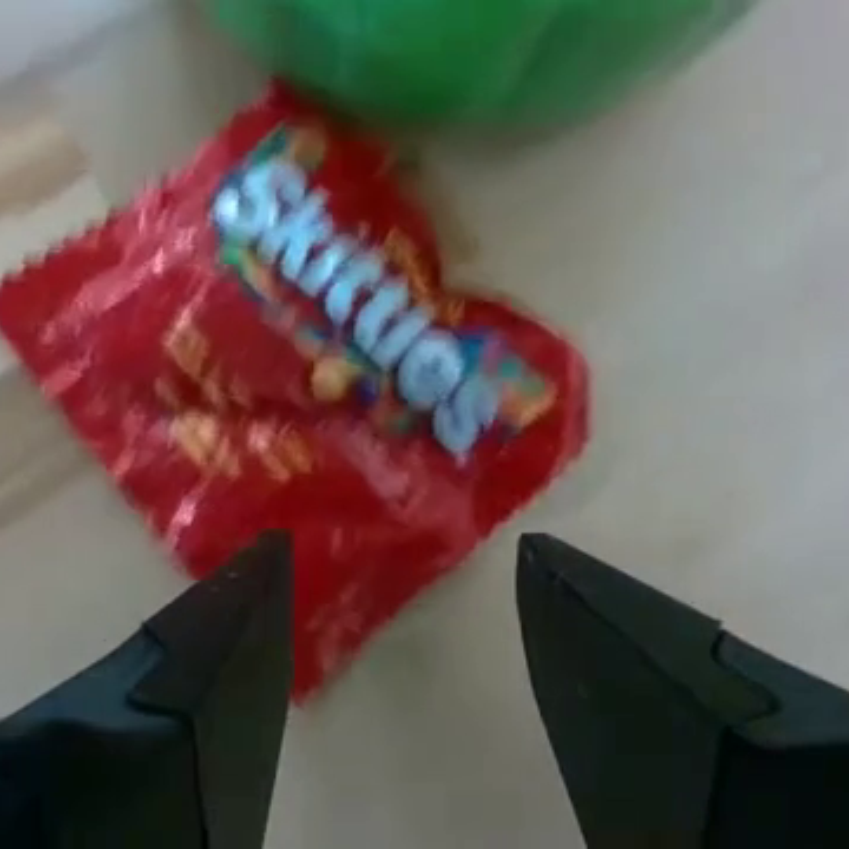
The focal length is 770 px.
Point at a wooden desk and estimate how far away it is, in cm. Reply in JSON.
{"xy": [826, 404], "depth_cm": 13.5}
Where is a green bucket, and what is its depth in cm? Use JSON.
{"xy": [463, 48], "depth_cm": 10.1}
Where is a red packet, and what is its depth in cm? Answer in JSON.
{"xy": [295, 387], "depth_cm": 12.2}
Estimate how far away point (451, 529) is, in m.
0.12
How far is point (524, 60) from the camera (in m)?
0.10
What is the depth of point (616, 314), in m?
0.14
